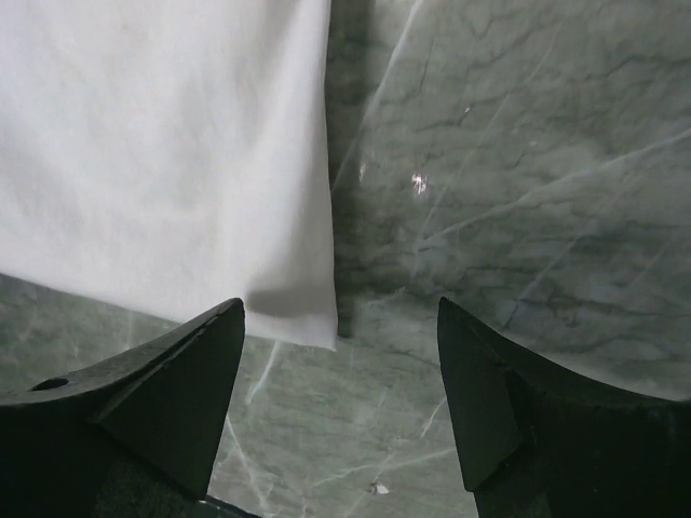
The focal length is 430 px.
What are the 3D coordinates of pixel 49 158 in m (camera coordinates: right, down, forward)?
(-0.120, -0.039, 0.165)

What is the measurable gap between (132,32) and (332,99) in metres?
0.065

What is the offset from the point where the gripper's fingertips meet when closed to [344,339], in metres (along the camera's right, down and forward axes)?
(0.001, 0.017, 0.031)

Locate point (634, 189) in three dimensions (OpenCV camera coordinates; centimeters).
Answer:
(7.8, -1.9, 11.8)

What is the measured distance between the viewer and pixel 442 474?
7.65 inches

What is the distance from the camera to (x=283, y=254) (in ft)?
0.480

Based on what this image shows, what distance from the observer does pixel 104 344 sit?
25.2 centimetres

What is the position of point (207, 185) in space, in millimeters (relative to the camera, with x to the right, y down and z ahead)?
(-50, -25, 145)

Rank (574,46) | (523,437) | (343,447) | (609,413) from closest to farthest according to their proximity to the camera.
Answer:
(609,413), (523,437), (574,46), (343,447)

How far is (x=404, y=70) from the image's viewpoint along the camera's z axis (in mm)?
126

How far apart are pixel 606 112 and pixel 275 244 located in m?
0.105

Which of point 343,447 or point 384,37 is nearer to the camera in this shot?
point 384,37

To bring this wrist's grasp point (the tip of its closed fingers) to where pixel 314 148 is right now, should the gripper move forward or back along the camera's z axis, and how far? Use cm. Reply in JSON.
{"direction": "back", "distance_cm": 2.0}

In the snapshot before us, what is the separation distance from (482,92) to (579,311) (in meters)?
0.077

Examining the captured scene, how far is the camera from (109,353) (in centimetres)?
25.4

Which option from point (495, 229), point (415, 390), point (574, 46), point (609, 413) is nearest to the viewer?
point (609, 413)

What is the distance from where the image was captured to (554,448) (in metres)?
0.060

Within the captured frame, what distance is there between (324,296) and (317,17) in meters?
0.092

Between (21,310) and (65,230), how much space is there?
0.477 ft

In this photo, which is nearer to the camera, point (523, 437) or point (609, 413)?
point (609, 413)

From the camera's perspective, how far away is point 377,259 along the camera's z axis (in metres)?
0.158

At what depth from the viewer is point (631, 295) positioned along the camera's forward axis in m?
0.130

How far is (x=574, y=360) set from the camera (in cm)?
14.7

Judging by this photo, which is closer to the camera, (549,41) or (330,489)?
(549,41)

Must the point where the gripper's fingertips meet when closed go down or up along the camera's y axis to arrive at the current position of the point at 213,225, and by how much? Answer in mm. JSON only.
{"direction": "up", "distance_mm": 30}

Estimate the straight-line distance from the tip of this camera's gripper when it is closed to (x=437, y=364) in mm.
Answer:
49

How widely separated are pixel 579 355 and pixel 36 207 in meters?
0.217
